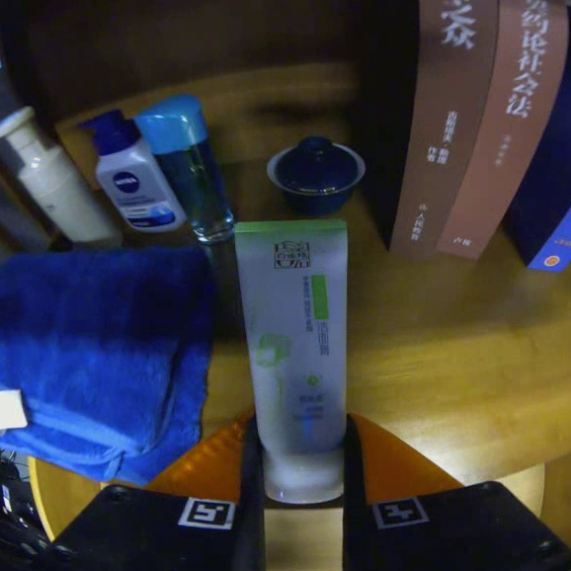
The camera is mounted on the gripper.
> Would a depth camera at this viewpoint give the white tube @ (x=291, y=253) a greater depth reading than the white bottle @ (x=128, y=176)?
No
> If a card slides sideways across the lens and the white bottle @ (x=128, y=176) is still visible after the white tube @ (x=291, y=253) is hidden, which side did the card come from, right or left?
Right
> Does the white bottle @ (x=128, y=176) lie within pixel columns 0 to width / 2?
Yes
